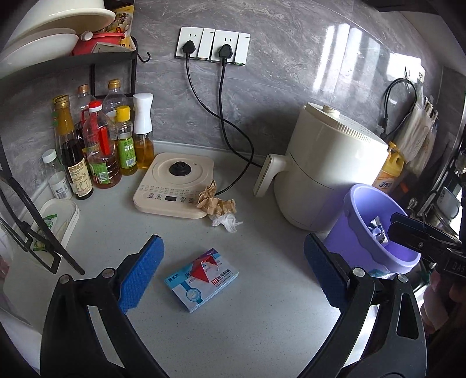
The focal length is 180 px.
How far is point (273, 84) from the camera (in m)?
0.402
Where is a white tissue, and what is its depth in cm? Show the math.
Location: (227, 219)
Edge pixels: (209, 215), (237, 225)
Span in pixels = √((237 − 209)² + (225 − 215)²) = 30 px
Actual span ≈ 6.1 cm
Distance = focal length × actual span / span in pixels = 180 × 6.1 / 30 = 36.6 cm
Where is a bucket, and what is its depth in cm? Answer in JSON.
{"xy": [350, 238], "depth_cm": 22.4}
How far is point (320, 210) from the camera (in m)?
0.339
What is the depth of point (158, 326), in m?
0.186
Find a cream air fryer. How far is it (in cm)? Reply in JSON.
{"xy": [332, 154], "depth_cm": 27.5}
